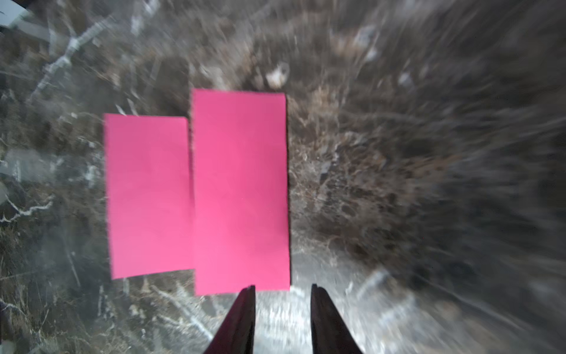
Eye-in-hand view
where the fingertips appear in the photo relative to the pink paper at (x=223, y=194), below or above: Below.
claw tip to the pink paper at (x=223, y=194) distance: 7.0 cm.
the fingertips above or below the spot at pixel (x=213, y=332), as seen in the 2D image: Above.
